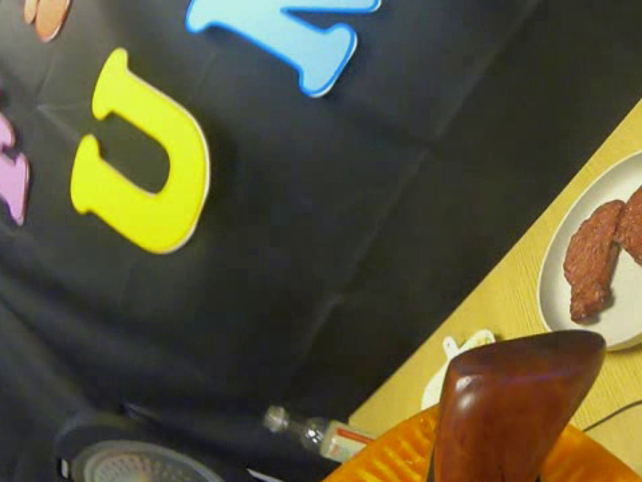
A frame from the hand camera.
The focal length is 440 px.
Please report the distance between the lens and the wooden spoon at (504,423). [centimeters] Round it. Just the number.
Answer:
7
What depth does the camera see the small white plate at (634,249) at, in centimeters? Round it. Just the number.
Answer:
29
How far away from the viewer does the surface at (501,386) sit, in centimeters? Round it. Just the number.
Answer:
7
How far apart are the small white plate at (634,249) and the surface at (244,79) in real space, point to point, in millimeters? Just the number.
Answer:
552
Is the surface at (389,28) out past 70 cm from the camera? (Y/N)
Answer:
N
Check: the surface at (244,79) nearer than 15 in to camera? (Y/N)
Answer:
N
